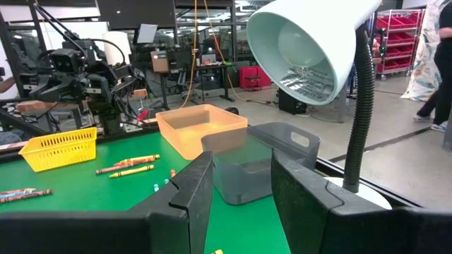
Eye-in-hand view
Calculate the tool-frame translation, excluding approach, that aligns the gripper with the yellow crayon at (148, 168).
17.7 cm left; 20.9 cm down
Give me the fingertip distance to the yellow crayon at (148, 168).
approximately 43.5 cm
